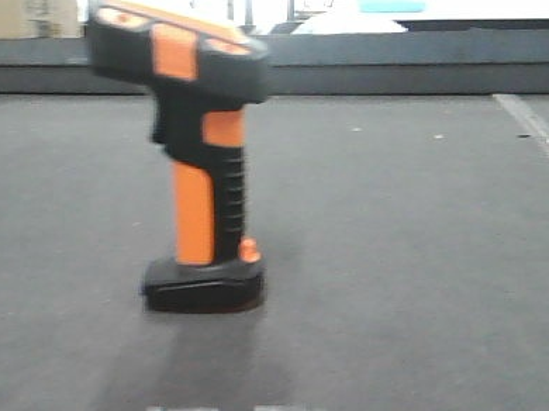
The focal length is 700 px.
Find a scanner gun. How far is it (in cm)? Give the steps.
Location: (199, 149)
Opposite edges: (174, 6), (184, 312)
Size in pixels = sqrt((184 - 174)**2 + (312 - 6)**2) = 306 px
True size ~ 17.7 cm
Distance from the camera = focal length * true size / size in pixels = 700 * 17.7 / 306 = 40.5 cm
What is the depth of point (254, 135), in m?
0.79
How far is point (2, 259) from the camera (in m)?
0.51
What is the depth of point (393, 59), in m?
0.90
